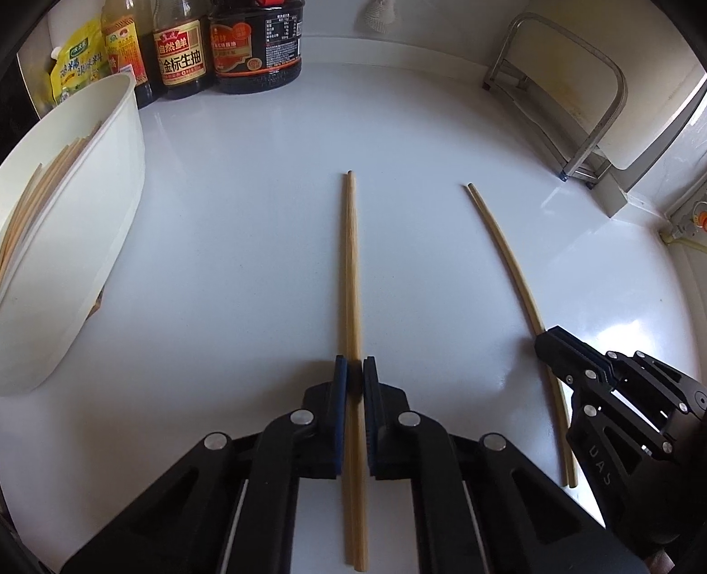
Q1. Give me the difference in range between point (409, 83) and the white table seen at (247, 245), the first being farther.
(A) 46 millimetres
(B) 76 millimetres
(C) 125 millimetres
A1. C

Q2. checking depth order, point (546, 111) or point (275, 373) nearer the camera?
(A) point (275, 373)
(B) point (546, 111)
A2. A

Q3. Find the distance between point (298, 205) and the camera.
(A) 240 millimetres
(B) 165 millimetres
(C) 348 millimetres
A3. B

Q4. What's the distance to point (240, 328) from the camera position?
(A) 129 millimetres
(B) 63 millimetres
A4. A

Q5. I want to know how far point (361, 287) is from the camera.
(A) 75 millimetres
(B) 147 millimetres
A5. B

Q6. please estimate depth for point (469, 209)
(A) 185 millimetres
(B) 628 millimetres
(C) 100 millimetres
(D) 341 millimetres
A6. A

